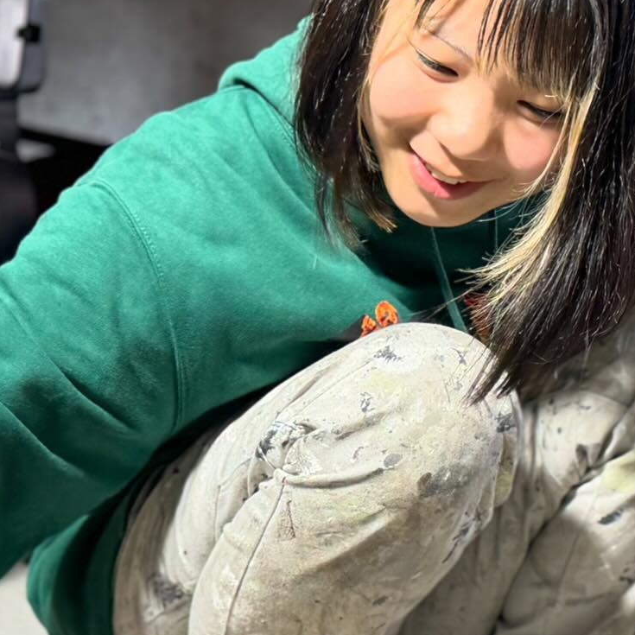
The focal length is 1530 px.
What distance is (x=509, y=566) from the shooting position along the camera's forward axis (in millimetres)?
1054

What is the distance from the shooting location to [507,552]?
1.05 m

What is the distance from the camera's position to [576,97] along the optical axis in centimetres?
86

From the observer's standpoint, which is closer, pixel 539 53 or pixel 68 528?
pixel 539 53

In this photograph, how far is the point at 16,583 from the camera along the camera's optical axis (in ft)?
5.25

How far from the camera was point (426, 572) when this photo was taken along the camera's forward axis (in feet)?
3.06

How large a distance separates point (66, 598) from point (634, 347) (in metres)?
0.44

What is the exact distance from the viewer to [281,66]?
39.9 inches

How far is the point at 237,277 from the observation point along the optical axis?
97 cm

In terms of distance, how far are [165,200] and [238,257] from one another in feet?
0.19

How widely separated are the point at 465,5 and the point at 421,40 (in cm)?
3

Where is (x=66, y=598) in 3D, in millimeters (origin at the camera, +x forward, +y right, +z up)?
(1107, -183, -204)

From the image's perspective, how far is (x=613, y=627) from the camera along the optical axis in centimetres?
108

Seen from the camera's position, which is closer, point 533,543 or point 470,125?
point 470,125

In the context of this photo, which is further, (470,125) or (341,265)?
(341,265)

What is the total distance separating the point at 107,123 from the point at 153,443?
1682 millimetres

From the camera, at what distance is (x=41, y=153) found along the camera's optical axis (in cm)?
234

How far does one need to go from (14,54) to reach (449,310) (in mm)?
881

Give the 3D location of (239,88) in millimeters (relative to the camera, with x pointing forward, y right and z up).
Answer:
(1043, -52, 153)

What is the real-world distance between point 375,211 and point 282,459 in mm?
174

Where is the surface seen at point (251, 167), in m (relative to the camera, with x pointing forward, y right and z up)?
(1.00, -0.04, 0.10)
